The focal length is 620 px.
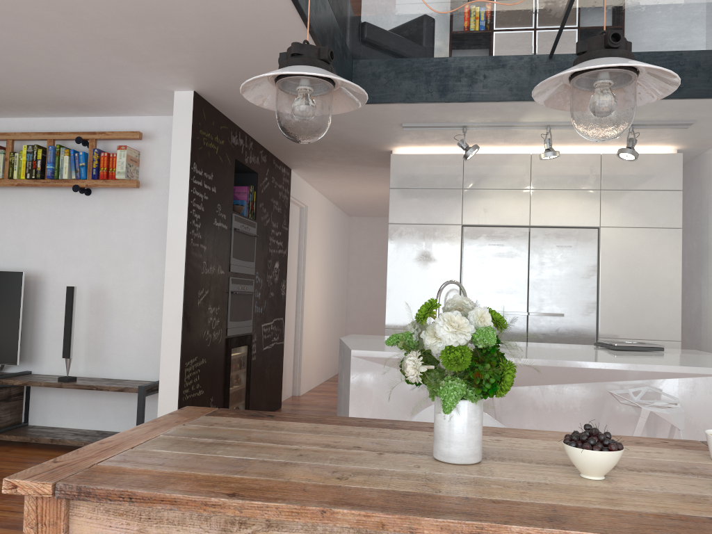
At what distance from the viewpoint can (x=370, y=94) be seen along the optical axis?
4224 mm

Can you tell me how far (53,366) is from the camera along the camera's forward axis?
15.6 feet

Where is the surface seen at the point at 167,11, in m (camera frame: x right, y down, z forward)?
(-0.91, -1.23, 2.97)

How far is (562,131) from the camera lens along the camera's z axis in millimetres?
4772

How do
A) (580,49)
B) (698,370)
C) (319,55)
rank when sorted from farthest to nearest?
1. (698,370)
2. (319,55)
3. (580,49)

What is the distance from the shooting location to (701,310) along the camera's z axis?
17.1ft

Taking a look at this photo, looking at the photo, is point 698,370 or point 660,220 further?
point 660,220

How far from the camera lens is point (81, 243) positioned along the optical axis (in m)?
4.78

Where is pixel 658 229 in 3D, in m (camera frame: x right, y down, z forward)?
(2.47, -0.31, 5.03)

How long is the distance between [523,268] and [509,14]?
2.29 meters

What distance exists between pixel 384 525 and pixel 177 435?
0.84 m

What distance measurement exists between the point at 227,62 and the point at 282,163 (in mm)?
2616

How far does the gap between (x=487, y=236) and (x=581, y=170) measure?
0.95m

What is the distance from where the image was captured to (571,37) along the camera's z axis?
379cm

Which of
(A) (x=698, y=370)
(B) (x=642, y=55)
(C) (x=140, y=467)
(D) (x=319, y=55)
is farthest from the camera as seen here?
(B) (x=642, y=55)

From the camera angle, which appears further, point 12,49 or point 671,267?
point 671,267

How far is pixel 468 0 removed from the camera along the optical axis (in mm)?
3368

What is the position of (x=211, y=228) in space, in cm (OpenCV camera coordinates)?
(-105, -28, 447)

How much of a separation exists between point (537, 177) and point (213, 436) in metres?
4.11

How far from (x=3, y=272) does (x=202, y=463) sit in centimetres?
389

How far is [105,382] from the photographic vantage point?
4464 mm

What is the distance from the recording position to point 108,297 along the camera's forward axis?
472 cm

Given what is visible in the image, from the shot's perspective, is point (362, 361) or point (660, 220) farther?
point (660, 220)
